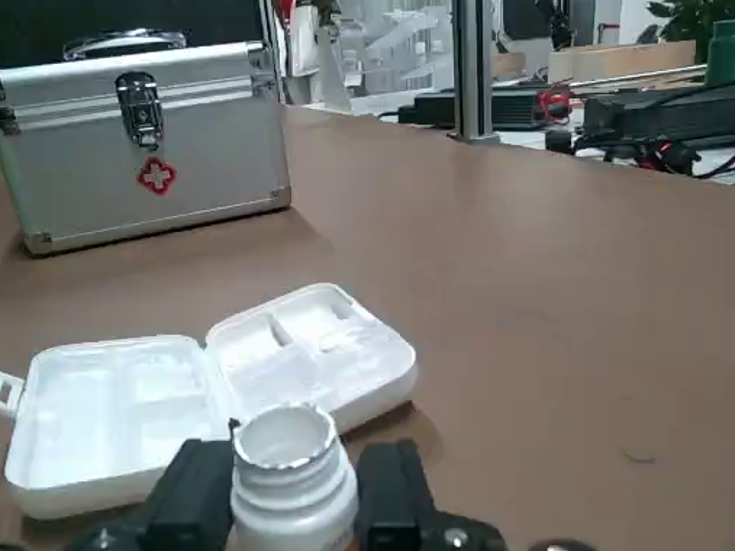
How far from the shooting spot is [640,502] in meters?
0.18

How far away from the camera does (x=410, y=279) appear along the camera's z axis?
37.0 cm

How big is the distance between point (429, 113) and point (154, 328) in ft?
2.63

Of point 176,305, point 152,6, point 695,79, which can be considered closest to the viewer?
point 176,305

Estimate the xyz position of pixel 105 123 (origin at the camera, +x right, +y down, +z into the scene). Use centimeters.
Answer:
(-22.5, -13.0, 46.9)

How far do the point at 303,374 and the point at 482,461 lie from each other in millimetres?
78

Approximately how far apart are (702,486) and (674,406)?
0.04 meters

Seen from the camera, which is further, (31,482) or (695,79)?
(695,79)

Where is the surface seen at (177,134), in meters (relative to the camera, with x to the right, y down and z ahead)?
(-0.170, -0.126, 0.495)

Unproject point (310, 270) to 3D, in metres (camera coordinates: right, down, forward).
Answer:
(-0.041, -0.003, 0.400)

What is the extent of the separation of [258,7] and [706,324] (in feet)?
5.50

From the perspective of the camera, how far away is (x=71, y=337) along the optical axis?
330 mm

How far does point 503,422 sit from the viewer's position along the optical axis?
22.4 centimetres

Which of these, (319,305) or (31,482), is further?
(319,305)

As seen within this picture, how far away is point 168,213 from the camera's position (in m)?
0.52

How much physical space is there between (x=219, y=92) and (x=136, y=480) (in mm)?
397

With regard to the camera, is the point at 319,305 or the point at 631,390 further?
the point at 319,305

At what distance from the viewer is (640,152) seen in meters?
0.63

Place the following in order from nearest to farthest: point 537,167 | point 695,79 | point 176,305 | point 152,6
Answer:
point 176,305, point 537,167, point 695,79, point 152,6

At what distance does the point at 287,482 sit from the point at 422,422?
11.7 cm

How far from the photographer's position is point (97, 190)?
1.588 ft

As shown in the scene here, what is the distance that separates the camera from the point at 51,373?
0.797 ft

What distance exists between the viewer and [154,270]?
0.43m
